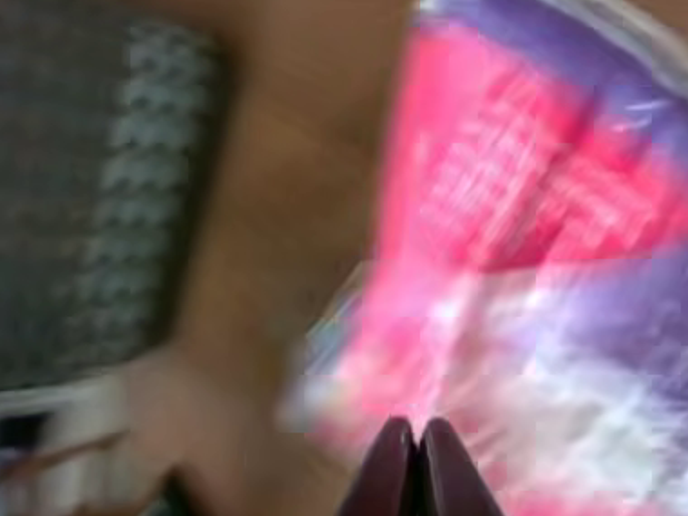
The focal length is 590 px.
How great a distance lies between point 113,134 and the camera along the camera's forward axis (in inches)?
20.05

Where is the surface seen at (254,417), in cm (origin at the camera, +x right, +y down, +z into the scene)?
(-7.3, 13.4, 51.3)

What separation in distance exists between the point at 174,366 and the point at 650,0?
1.819ft

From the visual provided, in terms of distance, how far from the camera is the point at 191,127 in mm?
552

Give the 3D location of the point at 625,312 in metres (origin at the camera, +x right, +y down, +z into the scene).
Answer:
(0.119, 0.023, 0.236)

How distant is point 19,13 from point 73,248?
0.637ft

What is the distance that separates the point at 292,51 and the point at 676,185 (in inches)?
14.37

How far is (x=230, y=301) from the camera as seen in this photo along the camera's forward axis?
55.8 centimetres

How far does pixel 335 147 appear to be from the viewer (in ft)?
1.46

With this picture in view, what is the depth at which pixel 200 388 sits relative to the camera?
59.6cm

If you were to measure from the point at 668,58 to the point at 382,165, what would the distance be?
19.7 cm

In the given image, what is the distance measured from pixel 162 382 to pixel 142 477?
11.6 centimetres

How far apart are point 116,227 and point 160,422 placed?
0.764ft

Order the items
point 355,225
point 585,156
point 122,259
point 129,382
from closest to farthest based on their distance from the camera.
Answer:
point 585,156 → point 355,225 → point 122,259 → point 129,382

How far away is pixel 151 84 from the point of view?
20.11 inches

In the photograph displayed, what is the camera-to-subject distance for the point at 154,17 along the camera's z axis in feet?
1.65

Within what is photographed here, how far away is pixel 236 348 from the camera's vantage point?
0.54 meters

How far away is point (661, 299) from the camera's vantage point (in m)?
0.23

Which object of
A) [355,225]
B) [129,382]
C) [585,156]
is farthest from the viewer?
[129,382]

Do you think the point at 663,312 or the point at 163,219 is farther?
the point at 163,219

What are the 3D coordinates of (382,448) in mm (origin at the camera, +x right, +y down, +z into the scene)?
(6, 26, 82)

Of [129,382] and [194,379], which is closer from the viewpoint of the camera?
[194,379]

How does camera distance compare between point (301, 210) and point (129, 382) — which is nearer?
point (301, 210)
